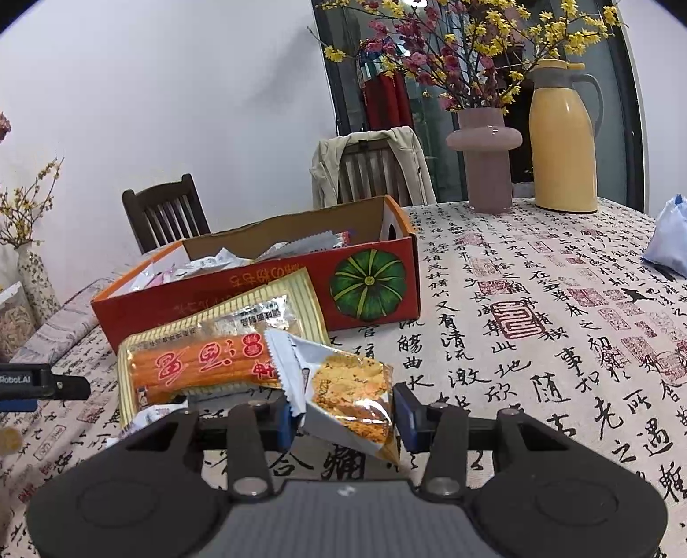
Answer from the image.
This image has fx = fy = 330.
[request] Relative to the camera, is the open red cardboard box near (x=303, y=262) nearer than the pink vase near (x=486, y=159)?
1) No
2) Yes
[reply] 2
[request] What's the depth of the yellow thermos jug near (x=563, y=137) in this frame?
1) 47 cm
2) 26 cm
[reply] 1
[request] Tell me how far into the scene the spot at (x=468, y=540) sits, measured from the camera.
1) 4 cm
2) 2 cm
[reply] 1
[request] distance from camera to the spot at (x=192, y=213)?
1) 187 cm
2) 125 cm
3) 56 cm
4) 84 cm
[reply] 2
[request] Range to the spot at (x=447, y=185)?
1) 104 cm
2) 209 cm
3) 297 cm
4) 148 cm
[reply] 2
[request] The spot at (x=126, y=373) — depth?
1) 20 cm
2) 40 cm
3) 10 cm
[reply] 1
[request] From the camera's point of view, is the spot at (x=251, y=544) more than 8 cm away?
1) No
2) Yes
[reply] 1
[request] Estimate the camera's range to the spot at (x=404, y=95).
1) 276 cm
2) 137 cm
[reply] 2
